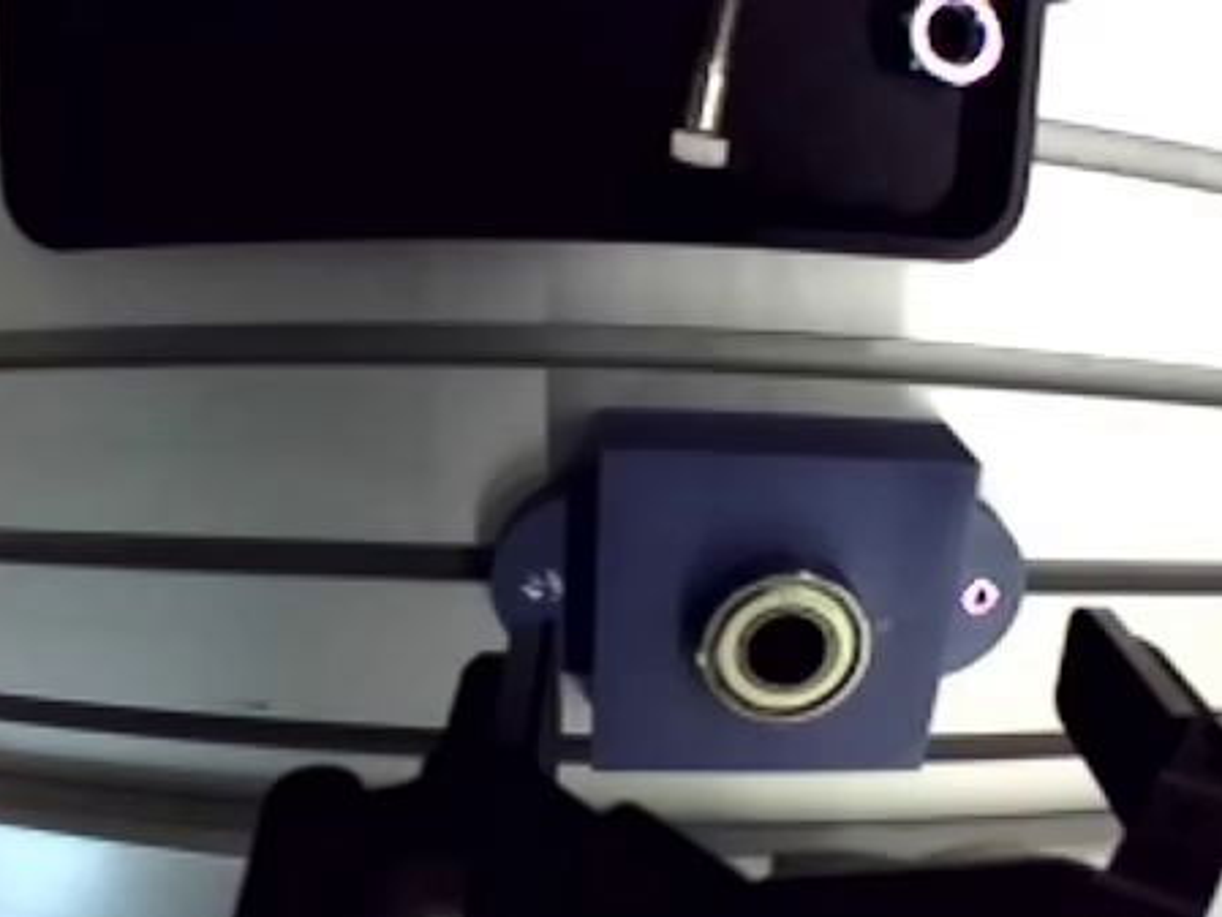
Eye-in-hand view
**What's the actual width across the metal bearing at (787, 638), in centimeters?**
3 centimeters

